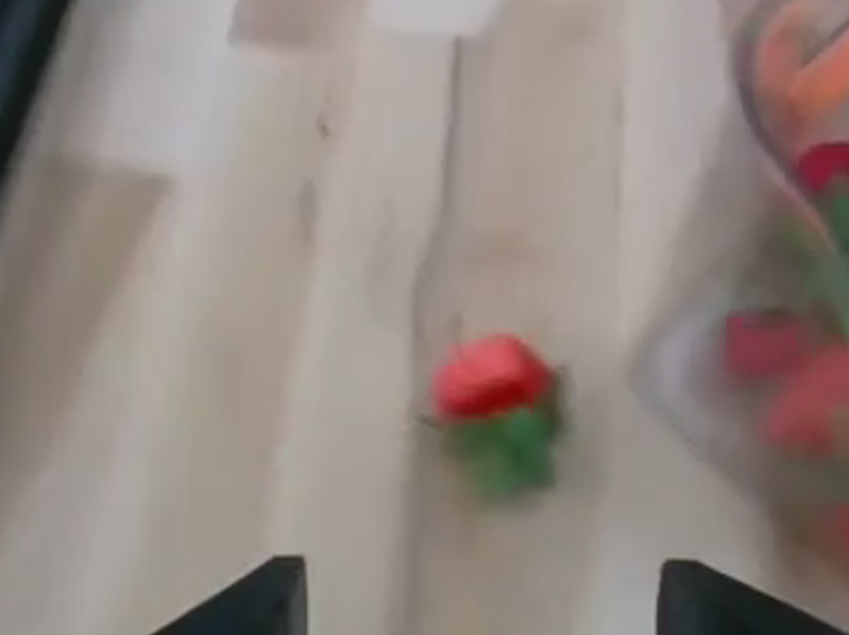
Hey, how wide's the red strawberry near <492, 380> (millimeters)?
19 mm.
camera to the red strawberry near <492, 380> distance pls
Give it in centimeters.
21.2 cm.
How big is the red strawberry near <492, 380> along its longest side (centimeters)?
2.8 cm.
